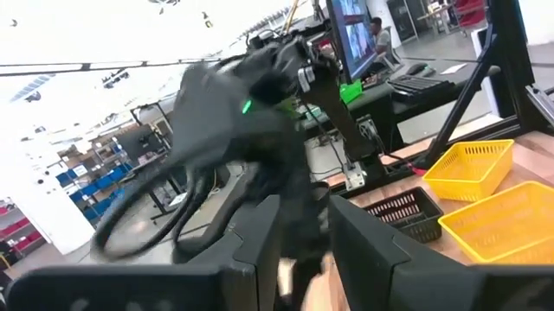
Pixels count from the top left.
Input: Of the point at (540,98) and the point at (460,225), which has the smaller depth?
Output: the point at (460,225)
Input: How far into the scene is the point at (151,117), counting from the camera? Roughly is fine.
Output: approximately 183in
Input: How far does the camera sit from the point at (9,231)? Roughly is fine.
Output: approximately 166in
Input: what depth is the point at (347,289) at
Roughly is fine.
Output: approximately 3in
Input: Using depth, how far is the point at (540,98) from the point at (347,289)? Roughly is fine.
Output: approximately 31in
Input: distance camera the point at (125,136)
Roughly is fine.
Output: approximately 171in
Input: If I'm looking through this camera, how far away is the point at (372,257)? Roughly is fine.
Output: approximately 3in
